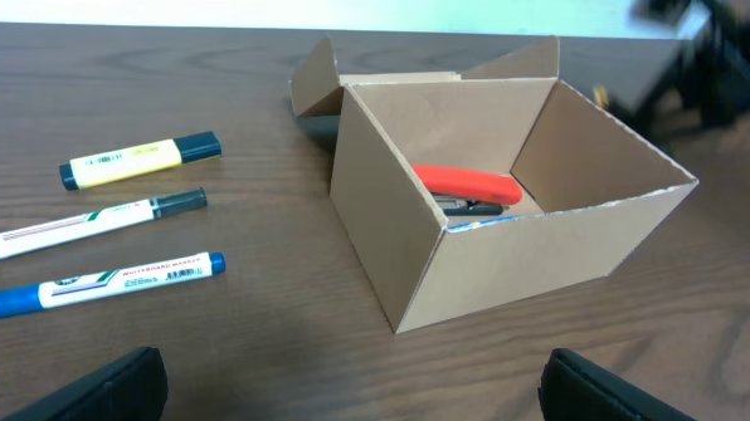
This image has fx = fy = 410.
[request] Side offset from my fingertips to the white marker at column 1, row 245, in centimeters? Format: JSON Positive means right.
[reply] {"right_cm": -21}
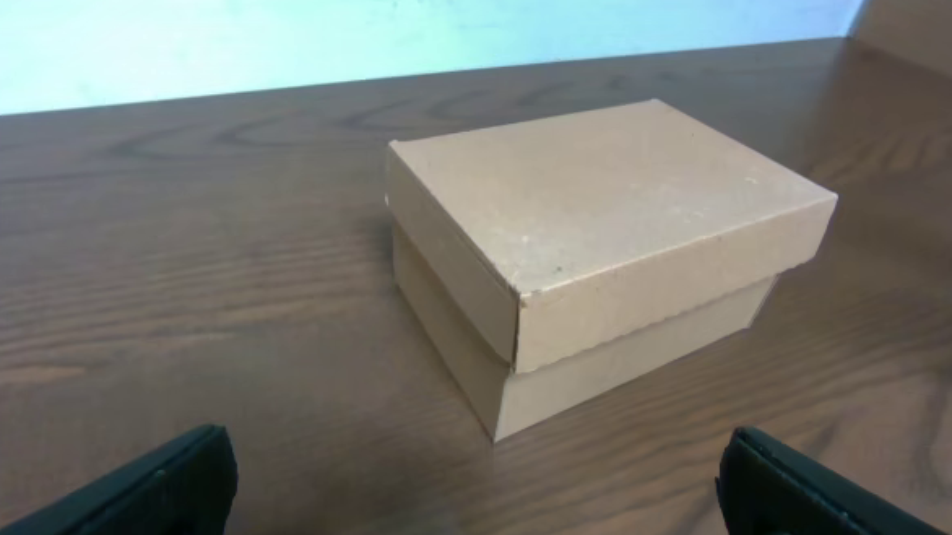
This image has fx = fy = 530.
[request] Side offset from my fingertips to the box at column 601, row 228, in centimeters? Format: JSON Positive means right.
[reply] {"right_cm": 6}
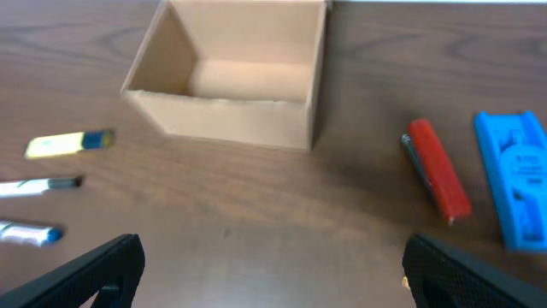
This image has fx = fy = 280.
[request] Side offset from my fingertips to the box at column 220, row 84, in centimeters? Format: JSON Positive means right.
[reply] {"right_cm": -7}
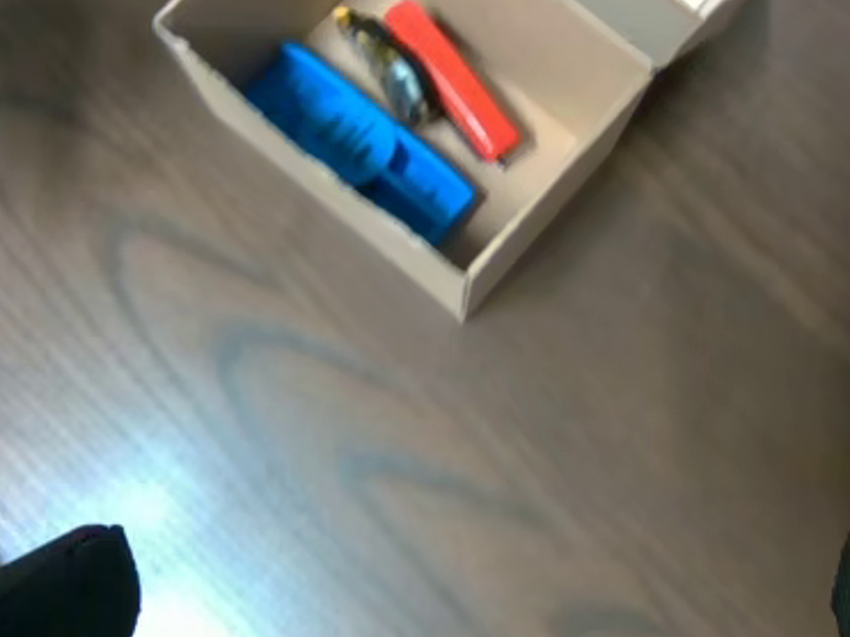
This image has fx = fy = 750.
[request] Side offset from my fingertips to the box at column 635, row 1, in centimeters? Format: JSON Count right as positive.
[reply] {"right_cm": 9}
